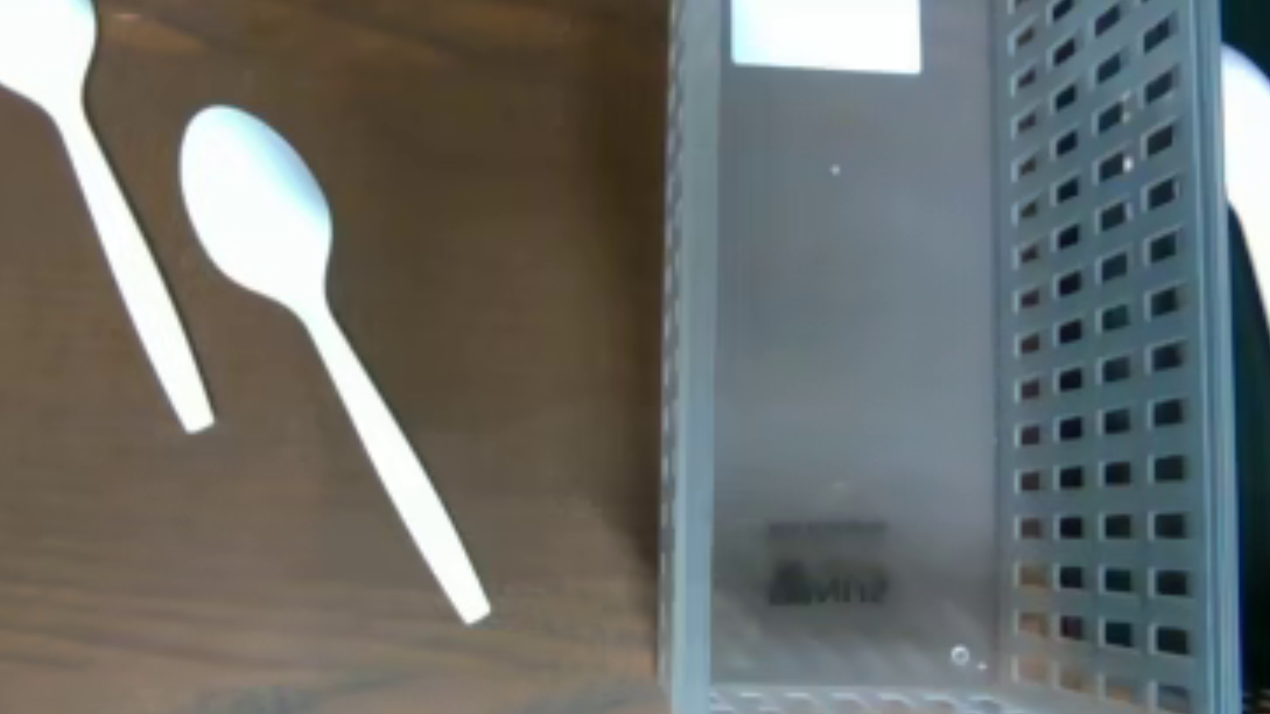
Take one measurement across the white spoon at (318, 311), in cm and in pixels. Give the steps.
Real span ≈ 16.1 cm
Edges: (199, 113), (482, 584)
Span in the image = √((482 − 199)² + (584 − 113)²) = 549 px
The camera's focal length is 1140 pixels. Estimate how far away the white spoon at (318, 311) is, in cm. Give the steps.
Distance from the camera = focal length × real span ÷ span in the image = 1140 × 16.1 ÷ 549 = 33.4 cm
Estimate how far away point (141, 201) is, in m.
0.330
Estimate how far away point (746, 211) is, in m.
0.346
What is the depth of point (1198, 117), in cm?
26.4
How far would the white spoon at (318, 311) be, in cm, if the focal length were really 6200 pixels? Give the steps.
Distance from the camera = focal length × real span ÷ span in the image = 6200 × 16.1 ÷ 549 = 181.8 cm
